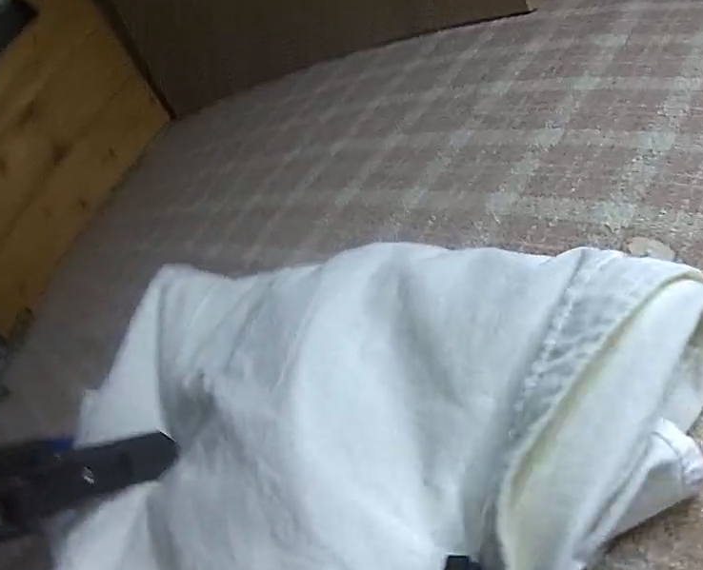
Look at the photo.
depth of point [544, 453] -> 10.6 cm.
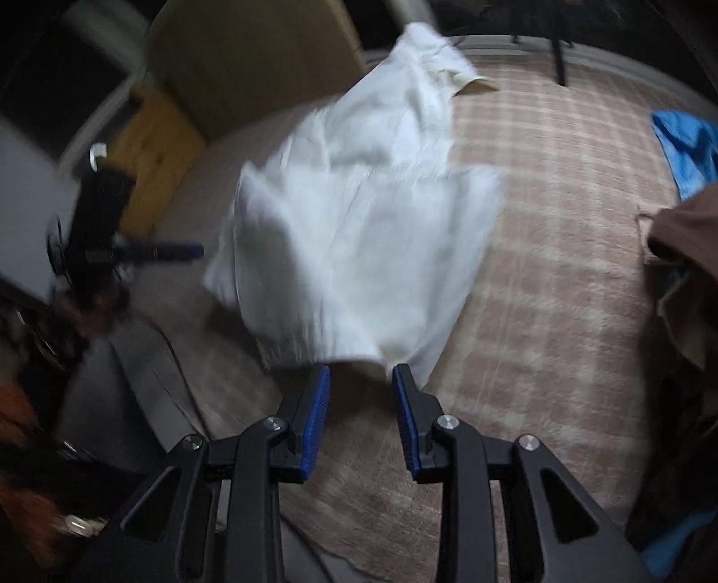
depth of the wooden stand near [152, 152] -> 55.2 cm.
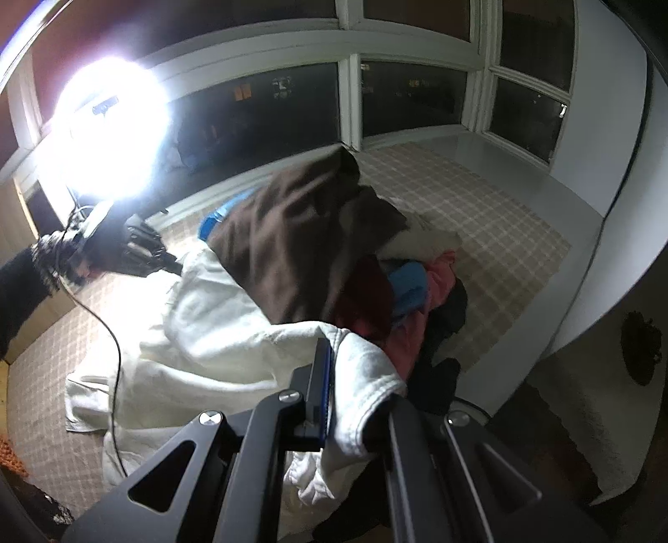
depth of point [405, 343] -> 23.7 cm.
